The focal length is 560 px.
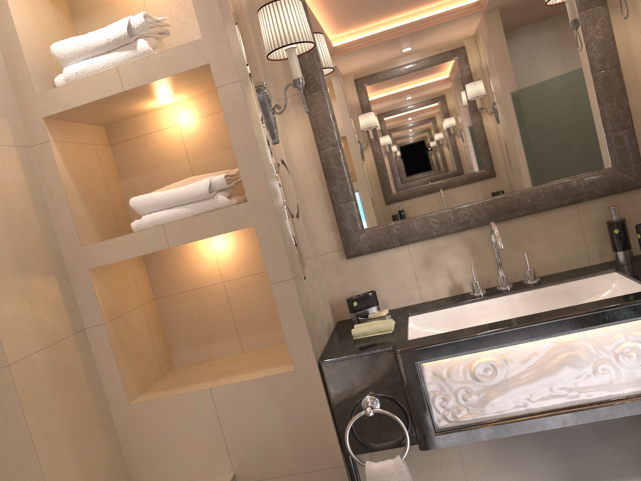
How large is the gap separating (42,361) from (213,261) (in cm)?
73

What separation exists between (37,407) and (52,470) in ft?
0.61

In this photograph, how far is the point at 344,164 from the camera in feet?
7.09

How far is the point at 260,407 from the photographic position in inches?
72.5

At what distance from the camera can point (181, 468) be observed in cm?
192

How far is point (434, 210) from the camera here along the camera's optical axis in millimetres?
2140

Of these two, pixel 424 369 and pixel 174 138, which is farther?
pixel 174 138

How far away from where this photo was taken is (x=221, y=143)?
2.14 m

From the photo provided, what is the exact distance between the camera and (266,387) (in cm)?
183

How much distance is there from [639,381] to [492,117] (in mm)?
1016

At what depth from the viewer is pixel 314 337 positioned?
1843mm

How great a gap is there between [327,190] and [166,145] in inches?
25.9

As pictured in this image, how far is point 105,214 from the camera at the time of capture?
6.77 feet

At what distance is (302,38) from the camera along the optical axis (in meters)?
1.84

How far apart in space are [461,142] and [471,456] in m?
1.22

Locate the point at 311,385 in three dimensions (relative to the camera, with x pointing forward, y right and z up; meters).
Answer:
(1.80, -0.03, -0.47)

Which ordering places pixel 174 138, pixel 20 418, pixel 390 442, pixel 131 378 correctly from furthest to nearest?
pixel 174 138 → pixel 131 378 → pixel 390 442 → pixel 20 418

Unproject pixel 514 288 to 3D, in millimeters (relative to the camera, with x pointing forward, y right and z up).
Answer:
(2047, 717, -177)

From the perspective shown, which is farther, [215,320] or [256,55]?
[215,320]

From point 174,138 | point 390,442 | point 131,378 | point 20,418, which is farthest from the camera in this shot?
point 174,138

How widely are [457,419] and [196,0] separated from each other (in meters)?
1.52

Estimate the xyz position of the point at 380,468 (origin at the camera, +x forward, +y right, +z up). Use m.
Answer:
(1.72, 0.19, -0.70)
